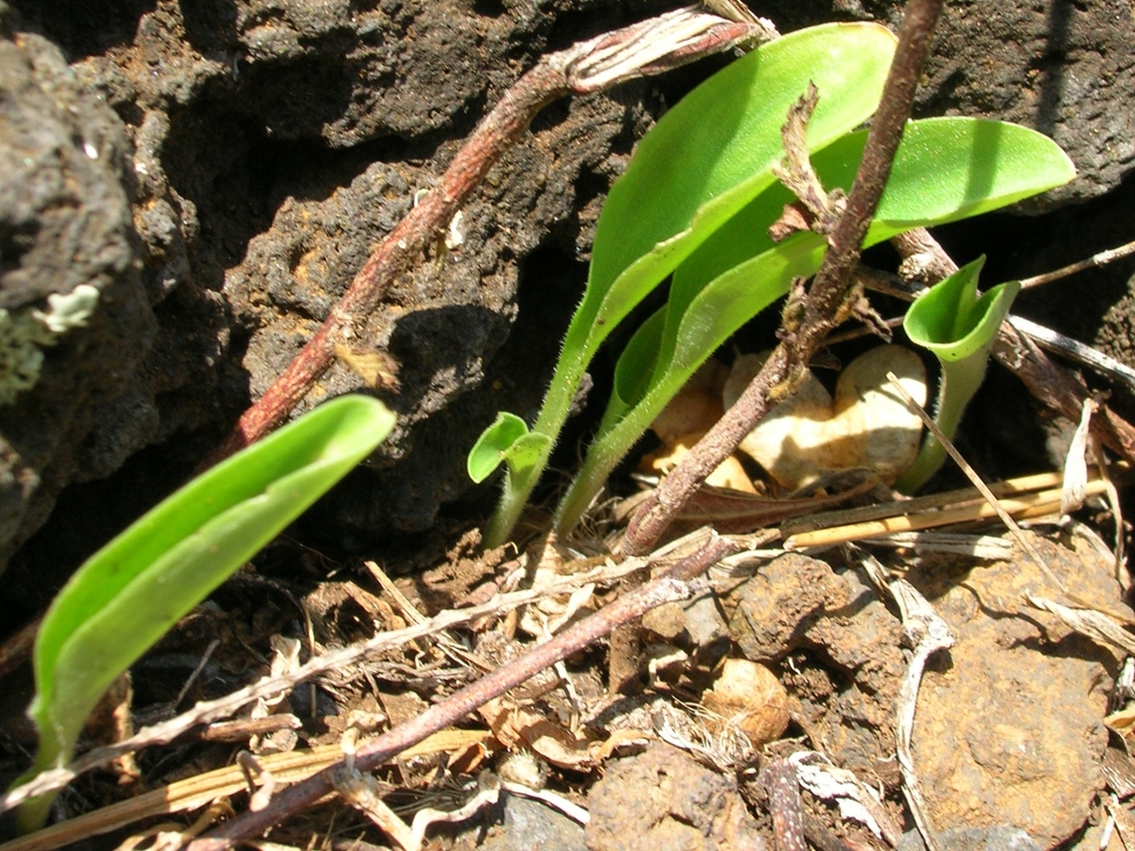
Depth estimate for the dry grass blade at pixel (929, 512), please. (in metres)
0.203

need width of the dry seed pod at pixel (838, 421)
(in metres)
0.014

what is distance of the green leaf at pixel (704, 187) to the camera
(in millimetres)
179

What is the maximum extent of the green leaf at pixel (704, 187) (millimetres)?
73

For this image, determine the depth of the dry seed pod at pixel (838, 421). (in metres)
0.214

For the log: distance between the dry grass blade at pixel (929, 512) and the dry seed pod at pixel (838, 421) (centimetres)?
2.0

